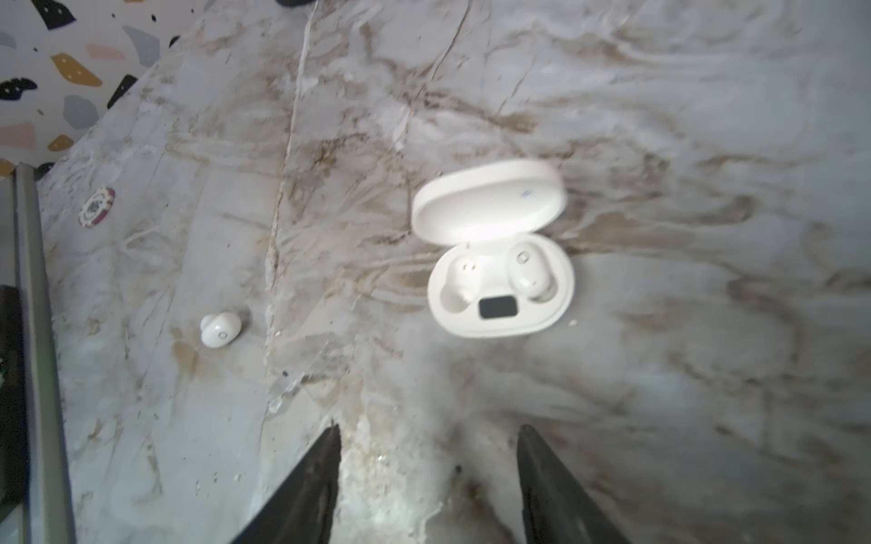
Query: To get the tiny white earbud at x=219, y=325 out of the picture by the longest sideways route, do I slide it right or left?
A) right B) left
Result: A)
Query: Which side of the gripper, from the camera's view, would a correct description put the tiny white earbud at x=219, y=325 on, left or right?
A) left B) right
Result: A)
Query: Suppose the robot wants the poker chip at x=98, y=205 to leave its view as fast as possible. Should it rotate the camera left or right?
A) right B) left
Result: A)
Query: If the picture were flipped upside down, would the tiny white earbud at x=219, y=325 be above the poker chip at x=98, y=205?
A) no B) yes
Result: B)
